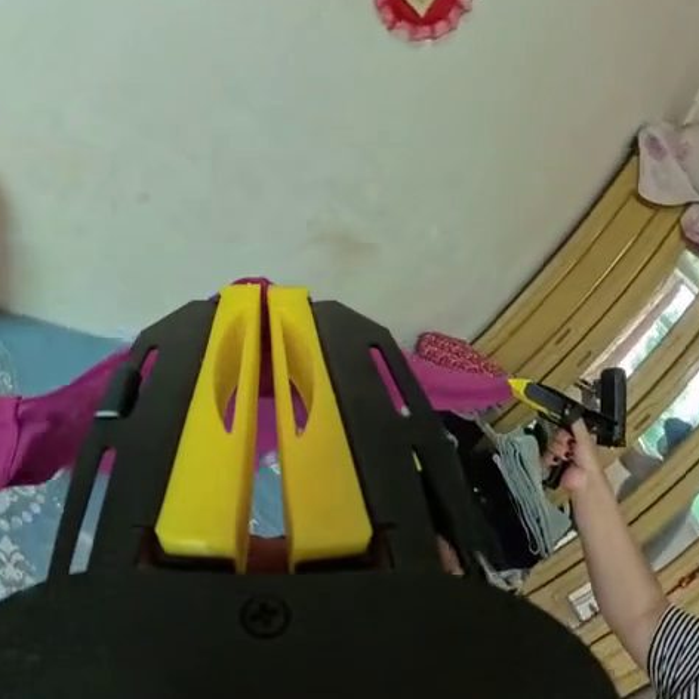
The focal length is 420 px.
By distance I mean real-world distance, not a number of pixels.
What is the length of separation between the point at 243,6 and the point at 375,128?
507mm

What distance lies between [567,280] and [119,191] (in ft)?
7.03

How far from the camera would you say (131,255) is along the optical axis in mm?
920

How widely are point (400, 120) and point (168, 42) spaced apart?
68.7 centimetres

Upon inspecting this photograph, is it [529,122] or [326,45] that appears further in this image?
[529,122]

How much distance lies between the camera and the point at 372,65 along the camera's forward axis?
90.8 centimetres

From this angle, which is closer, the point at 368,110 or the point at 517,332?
the point at 368,110

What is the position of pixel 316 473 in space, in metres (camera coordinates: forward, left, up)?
(0.075, 0.006, -0.023)

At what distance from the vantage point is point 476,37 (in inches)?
38.99

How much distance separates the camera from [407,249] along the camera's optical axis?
154.0 centimetres

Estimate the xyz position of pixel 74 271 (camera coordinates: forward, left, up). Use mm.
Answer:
(854, 666, 182)

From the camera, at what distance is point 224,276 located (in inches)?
44.57

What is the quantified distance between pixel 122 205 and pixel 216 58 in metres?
0.40

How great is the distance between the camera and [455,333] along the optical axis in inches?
91.80

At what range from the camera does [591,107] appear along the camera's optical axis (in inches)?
58.83

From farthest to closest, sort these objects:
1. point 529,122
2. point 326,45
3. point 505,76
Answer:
point 529,122 > point 505,76 > point 326,45

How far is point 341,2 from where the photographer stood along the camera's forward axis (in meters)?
0.74

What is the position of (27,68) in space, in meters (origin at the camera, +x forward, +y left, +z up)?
(0.487, 0.568, 0.509)

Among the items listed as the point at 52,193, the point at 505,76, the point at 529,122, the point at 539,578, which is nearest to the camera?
the point at 52,193

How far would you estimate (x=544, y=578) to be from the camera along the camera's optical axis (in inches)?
77.91

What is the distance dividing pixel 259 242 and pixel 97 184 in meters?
0.49

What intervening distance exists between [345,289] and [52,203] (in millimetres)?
1016

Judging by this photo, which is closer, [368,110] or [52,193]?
[52,193]
